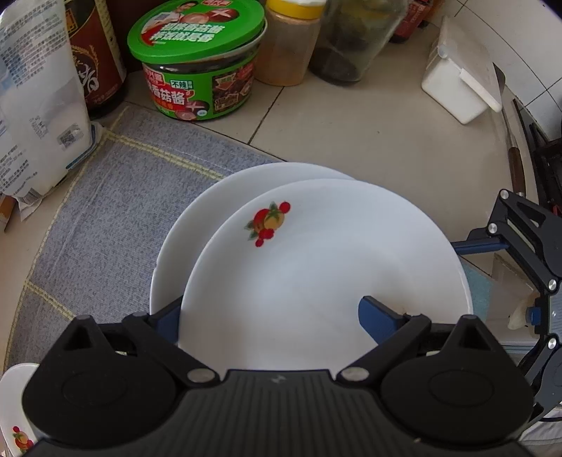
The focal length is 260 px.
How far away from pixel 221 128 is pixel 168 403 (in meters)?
0.201

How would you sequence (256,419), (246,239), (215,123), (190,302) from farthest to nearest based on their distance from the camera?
(215,123), (246,239), (190,302), (256,419)

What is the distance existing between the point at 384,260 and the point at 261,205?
0.086 m

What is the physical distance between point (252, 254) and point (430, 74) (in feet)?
1.040

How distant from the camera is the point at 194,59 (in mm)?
128

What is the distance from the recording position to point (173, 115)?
0.187 metres

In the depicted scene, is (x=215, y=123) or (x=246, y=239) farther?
(x=215, y=123)

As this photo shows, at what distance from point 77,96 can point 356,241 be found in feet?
0.724

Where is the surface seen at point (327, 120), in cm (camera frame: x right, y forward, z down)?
(4.6, 22.3, -10.8)

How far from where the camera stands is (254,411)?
0.156 ft

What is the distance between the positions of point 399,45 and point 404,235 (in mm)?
356

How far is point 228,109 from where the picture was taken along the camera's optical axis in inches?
7.71

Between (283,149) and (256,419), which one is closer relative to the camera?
(256,419)

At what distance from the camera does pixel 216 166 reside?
0.189 m

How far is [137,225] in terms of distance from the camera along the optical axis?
0.168 m

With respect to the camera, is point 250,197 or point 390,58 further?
point 390,58

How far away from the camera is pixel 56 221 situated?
154 mm

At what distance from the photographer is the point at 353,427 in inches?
1.65

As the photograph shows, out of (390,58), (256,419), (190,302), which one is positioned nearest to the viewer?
(256,419)

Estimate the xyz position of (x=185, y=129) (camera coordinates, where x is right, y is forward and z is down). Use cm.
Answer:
(-7.6, 19.2, -8.8)

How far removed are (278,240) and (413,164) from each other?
17.5 centimetres

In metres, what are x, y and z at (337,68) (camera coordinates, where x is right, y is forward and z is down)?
(0.060, 0.218, -0.168)

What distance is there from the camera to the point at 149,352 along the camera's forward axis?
0.067 m
